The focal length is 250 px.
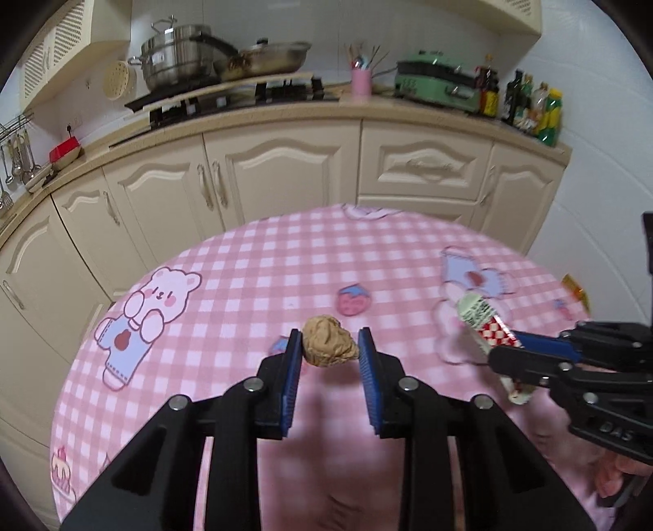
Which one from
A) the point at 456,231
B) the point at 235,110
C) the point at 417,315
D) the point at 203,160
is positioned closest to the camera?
the point at 417,315

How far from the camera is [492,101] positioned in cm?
65.0

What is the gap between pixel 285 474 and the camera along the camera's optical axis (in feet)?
0.346

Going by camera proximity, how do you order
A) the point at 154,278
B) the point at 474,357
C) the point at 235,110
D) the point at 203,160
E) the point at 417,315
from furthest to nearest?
the point at 203,160
the point at 235,110
the point at 154,278
the point at 417,315
the point at 474,357

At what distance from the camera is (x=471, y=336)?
0.169m

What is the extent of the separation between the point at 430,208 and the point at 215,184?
637mm

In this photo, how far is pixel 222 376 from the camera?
14.8cm

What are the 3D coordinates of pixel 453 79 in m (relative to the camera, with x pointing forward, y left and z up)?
(0.514, -0.371, 0.581)

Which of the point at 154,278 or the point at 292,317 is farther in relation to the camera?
the point at 154,278

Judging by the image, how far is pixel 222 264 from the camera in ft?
0.744

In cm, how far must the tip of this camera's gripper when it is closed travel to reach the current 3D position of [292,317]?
6.1

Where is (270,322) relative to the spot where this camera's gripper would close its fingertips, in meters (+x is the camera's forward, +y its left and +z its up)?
(0.051, 0.044, -0.002)

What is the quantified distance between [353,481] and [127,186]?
0.886 metres

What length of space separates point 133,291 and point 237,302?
0.125 meters

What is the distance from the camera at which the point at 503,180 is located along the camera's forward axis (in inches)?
25.12

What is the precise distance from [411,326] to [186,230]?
2.510ft

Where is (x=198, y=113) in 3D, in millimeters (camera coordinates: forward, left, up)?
(541, 373, 456)

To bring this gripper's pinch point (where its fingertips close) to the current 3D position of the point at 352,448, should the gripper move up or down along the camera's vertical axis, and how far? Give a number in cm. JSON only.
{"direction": "down", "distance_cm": 6.5}

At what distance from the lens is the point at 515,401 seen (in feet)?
0.354

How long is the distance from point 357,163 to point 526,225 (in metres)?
0.739

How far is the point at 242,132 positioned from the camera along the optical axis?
527mm

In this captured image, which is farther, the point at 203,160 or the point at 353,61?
the point at 353,61

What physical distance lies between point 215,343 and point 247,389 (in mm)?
108

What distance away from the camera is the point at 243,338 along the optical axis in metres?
0.171

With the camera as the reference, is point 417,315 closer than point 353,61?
Yes

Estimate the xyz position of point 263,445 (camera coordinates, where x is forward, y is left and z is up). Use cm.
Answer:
(11.8, 3.8, -10.0)

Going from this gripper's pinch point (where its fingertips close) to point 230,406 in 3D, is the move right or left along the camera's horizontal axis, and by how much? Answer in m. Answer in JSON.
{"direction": "left", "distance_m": 0.030}
